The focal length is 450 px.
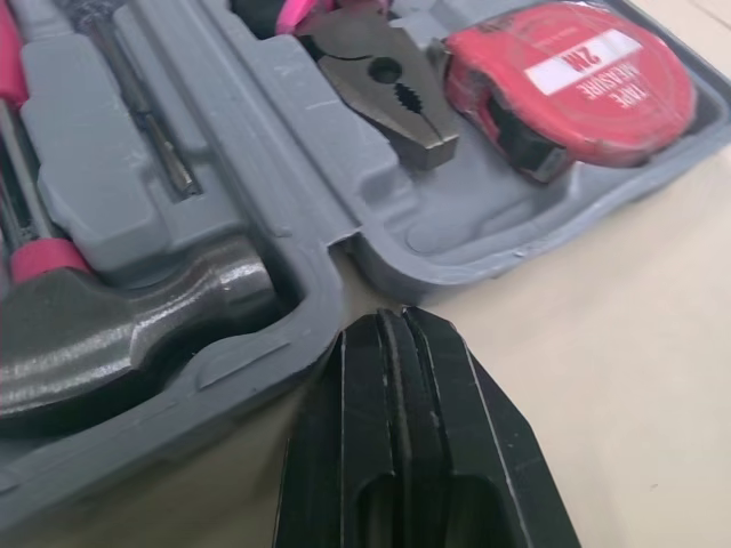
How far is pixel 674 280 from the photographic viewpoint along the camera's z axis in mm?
117

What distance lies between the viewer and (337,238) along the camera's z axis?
87 millimetres

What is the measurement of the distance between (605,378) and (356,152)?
0.08 metres

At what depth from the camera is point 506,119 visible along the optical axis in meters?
0.11

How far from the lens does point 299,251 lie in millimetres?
83

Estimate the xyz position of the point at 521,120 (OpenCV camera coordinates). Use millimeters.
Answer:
(37, -36, 104)

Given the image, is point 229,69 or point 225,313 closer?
point 225,313

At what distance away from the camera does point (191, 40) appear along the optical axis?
0.11 meters

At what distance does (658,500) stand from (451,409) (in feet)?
0.21

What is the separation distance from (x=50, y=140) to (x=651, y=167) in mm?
135

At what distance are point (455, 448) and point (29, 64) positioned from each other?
123mm

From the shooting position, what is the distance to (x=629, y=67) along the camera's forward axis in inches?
4.35

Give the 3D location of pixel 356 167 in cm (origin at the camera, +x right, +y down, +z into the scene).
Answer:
(-0.2, -2.3, 9.5)

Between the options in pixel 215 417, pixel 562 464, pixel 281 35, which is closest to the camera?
pixel 215 417

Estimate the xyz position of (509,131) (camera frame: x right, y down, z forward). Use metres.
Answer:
(0.035, -0.035, 0.109)

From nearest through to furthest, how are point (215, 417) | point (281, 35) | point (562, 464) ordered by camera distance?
point (215, 417) < point (562, 464) < point (281, 35)

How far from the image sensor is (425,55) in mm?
119

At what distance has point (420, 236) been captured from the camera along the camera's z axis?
0.10m

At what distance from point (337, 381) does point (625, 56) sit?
110mm

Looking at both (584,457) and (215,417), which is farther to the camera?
(584,457)

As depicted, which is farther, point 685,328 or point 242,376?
point 685,328

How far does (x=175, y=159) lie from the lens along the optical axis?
9.9 centimetres
